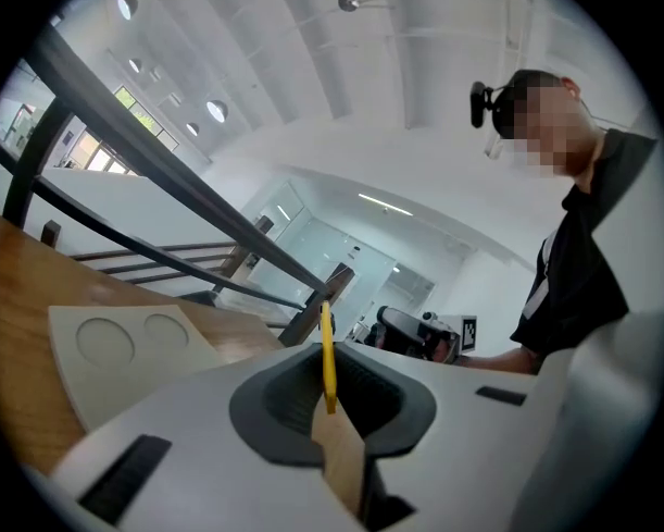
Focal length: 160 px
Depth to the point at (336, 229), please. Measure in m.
3.886 meters from the camera.
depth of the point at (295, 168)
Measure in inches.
It's 88.2 inches away.
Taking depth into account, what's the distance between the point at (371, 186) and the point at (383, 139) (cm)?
Somewhere around 95.1 centimeters.
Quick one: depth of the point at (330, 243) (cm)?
381.5 centimeters or so.
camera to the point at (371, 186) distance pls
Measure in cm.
Looks like 167.5 centimeters.
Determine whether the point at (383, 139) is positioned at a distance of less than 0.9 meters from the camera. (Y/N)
N
